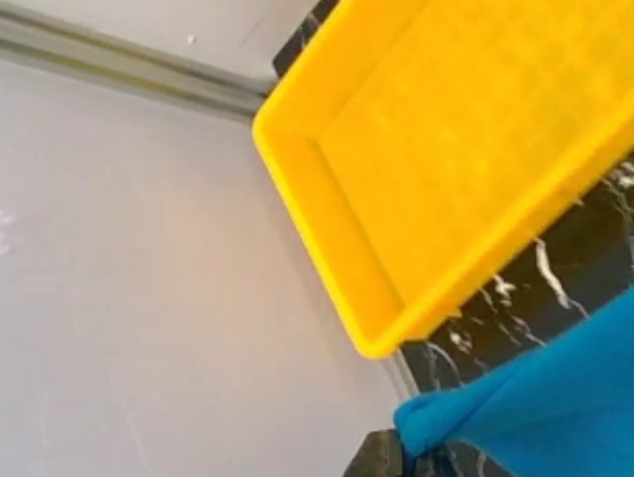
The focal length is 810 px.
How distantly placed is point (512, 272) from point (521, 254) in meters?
0.015

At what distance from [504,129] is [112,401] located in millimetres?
327

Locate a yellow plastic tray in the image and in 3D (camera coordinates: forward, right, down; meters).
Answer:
[525,54], at (0.583, 0.149, -0.131)

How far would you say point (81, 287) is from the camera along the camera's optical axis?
0.551m

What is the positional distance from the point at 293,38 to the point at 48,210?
1.006 ft

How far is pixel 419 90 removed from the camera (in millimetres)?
653

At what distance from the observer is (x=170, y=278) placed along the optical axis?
607 millimetres

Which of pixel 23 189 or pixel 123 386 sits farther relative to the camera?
pixel 23 189

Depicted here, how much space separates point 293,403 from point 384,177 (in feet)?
0.656

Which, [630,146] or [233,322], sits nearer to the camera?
[630,146]

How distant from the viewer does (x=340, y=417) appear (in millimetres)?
623

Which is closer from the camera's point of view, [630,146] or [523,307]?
[630,146]

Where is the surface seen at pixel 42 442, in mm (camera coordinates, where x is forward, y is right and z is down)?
(463, -153, 115)

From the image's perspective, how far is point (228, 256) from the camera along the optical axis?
2.171 ft

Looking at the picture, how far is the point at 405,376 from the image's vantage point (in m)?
0.637

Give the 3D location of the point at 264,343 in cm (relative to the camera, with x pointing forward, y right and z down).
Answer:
(62.4, -4.0, 8.1)

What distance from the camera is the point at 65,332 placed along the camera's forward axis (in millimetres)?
520

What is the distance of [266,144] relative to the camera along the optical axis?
691 millimetres
